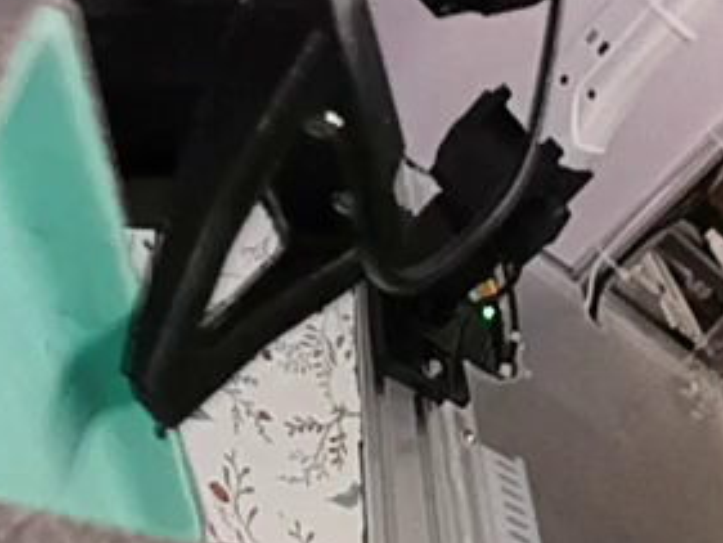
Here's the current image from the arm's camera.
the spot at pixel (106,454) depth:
145 mm
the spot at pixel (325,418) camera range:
439 mm
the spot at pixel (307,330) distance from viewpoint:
486 mm
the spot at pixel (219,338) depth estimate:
157 mm
